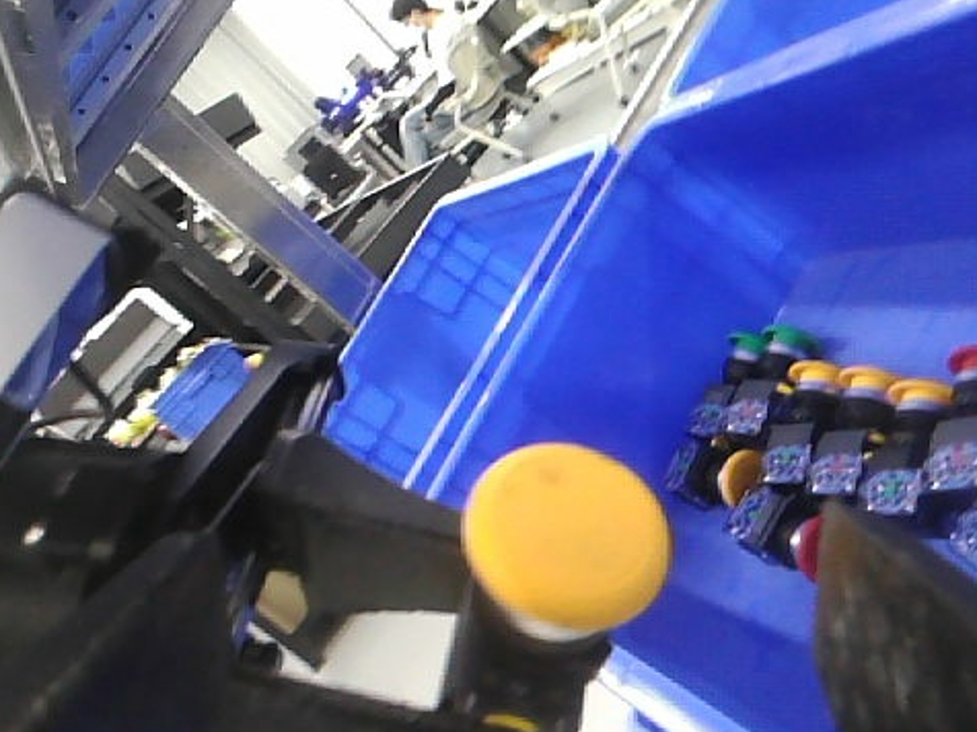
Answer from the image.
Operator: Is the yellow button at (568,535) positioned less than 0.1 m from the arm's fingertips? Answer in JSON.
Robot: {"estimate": true}
